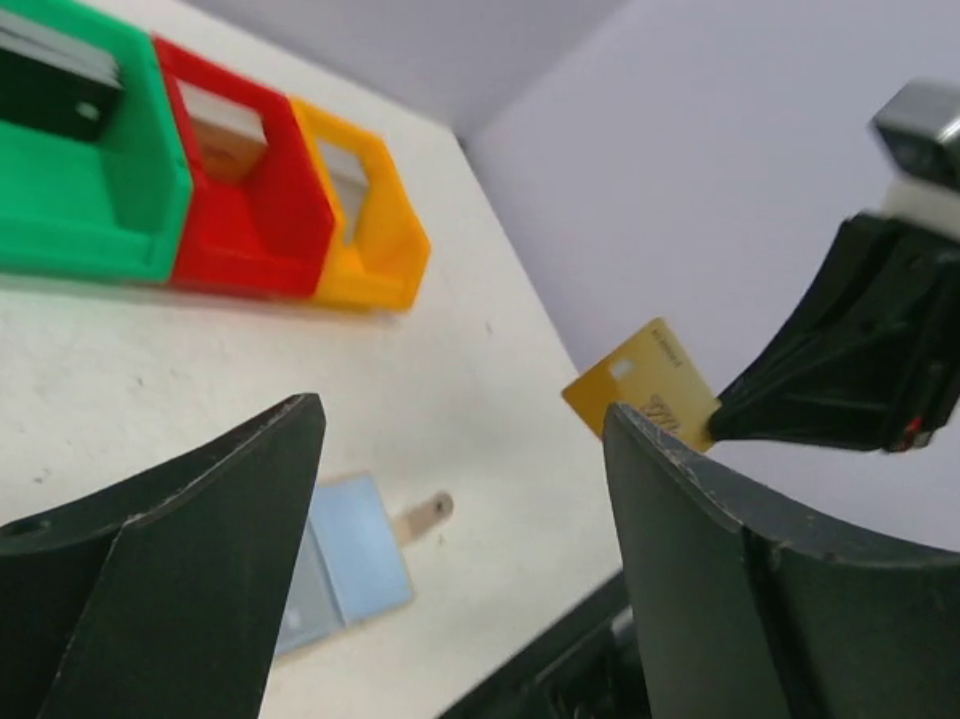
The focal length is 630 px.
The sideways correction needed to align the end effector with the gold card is 8 centimetres to the right.
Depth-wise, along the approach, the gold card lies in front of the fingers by 8 centimetres.
